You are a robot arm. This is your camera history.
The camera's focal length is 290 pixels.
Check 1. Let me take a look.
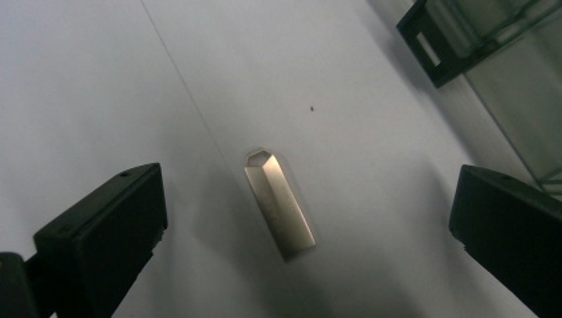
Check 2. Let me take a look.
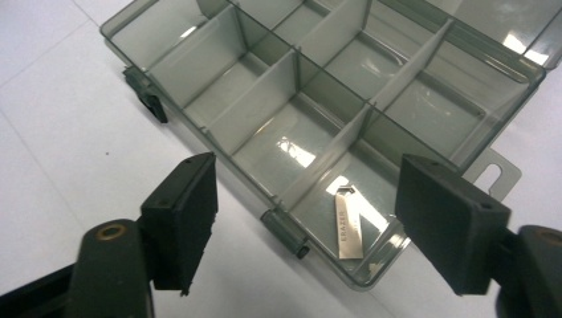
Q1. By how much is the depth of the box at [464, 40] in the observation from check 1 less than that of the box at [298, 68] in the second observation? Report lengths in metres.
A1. 0.079 m

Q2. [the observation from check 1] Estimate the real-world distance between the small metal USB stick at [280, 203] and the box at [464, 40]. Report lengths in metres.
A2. 0.075 m

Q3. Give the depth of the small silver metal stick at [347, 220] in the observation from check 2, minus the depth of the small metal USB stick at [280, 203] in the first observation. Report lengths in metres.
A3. 0.049 m

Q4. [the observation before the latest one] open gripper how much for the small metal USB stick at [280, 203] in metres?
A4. 0.012 m

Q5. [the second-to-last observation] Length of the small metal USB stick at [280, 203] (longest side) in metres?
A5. 0.039 m

